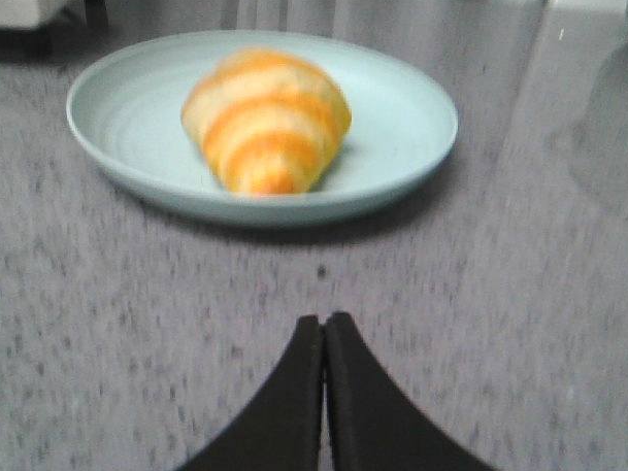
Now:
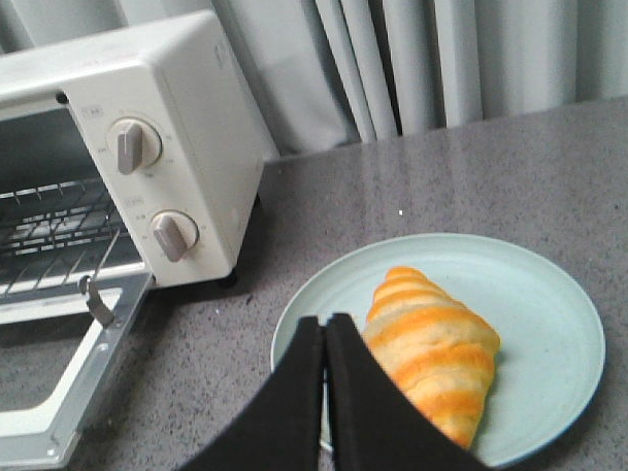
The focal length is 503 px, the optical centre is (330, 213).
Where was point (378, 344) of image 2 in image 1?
[213, 86]
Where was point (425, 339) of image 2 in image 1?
[269, 79]
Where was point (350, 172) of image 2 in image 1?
out of view
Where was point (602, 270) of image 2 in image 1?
[462, 105]
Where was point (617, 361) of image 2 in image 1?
[461, 166]
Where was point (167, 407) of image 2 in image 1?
out of view
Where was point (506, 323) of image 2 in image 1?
[360, 124]
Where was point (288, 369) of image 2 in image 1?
on the gripper
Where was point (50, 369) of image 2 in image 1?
out of view
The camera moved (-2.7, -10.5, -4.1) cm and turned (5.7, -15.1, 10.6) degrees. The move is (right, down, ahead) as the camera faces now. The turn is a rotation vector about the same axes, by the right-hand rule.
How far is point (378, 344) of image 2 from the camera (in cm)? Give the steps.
In image 1: (213, 86)
Lens distortion: small
Corrected for the turn = (213, 86) rotated by (-5.7, 15.1, -10.6) degrees = (332, 152)
Shift in y = 152 - 344 = -192 px
Pixels from centre = 152 - 213 = -61 px
Depth = (focal length · move down - pixels from centre · move ahead) / shift = (503 · (-10.5) - (-61) · (-4.1)) / (-192) = (-5281.5 - 250.1) / (-192) = -5531.6 / (-192) = 28.8 cm
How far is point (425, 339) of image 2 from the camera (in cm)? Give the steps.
In image 1: (269, 79)
Lens distortion: small
Corrected for the turn = (269, 79) rotated by (-5.7, 15.1, -10.6) degrees = (383, 133)
Shift in y = 133 - 339 = -206 px
Pixels from centre = 133 - 213 = -80 px
Depth = (focal length · move down - pixels from centre · move ahead) / shift = (503 · (-10.5) - (-80) · (-4.1)) / (-206) = (-5281.5 - 328) / (-206) = -5609.5 / (-206) = 27.2 cm
